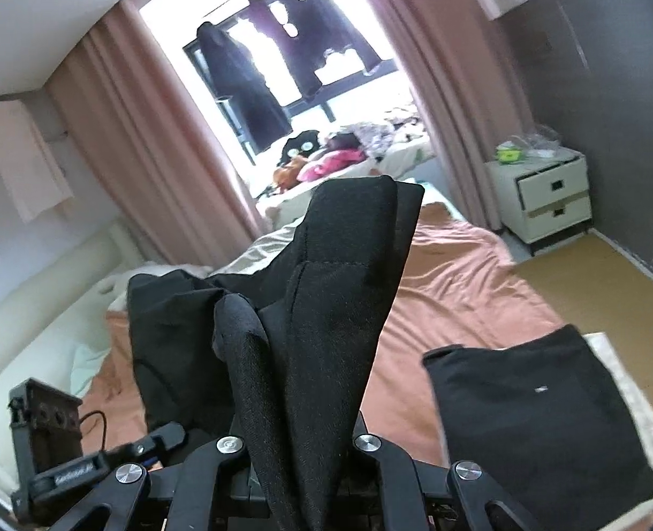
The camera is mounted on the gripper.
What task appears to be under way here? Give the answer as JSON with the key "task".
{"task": "handling laundry, probably folding clothes"}
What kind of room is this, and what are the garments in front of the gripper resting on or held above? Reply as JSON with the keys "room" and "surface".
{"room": "bedroom", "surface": "bed"}
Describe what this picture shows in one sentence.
A black gripper holds up a piece of dark clothing over a bed in a bedroom, with another dark garment lying neatly on the bed and clothes hanging by the window.
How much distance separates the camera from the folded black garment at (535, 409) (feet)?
About 1.1 feet.
